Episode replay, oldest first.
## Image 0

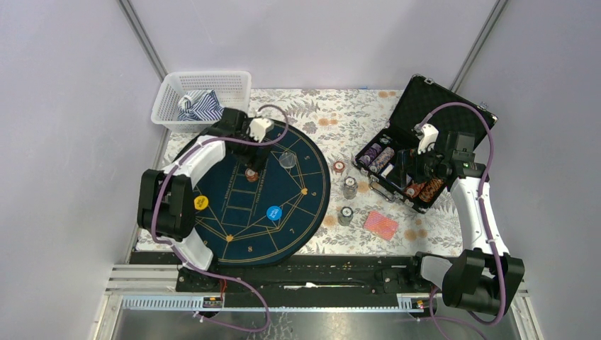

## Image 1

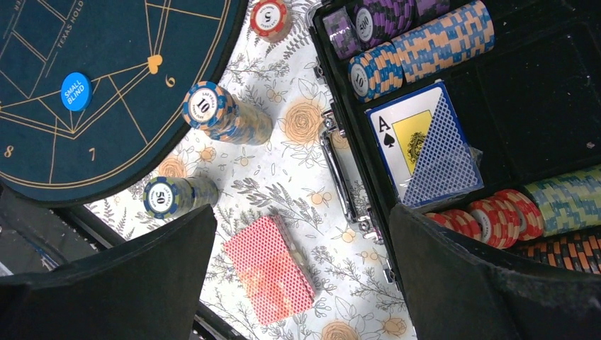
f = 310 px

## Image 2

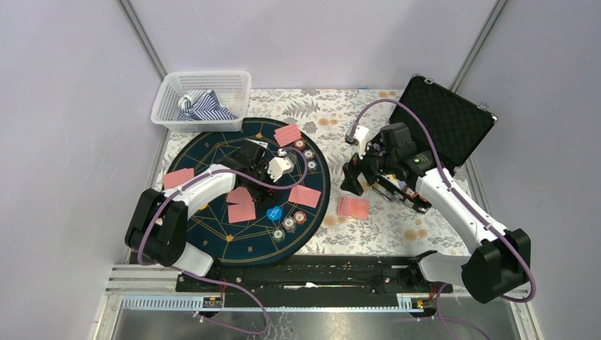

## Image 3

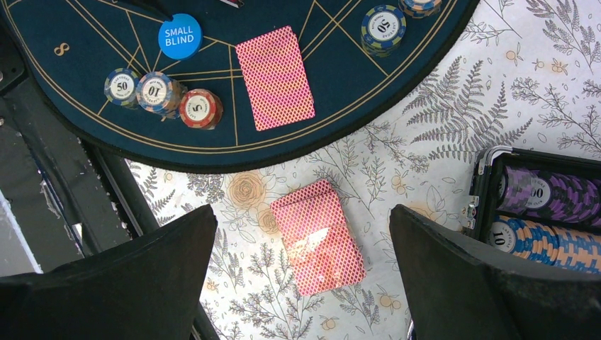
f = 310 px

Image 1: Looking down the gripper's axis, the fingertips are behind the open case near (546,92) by 11.9cm.
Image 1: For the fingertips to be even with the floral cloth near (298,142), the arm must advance 14.2cm.
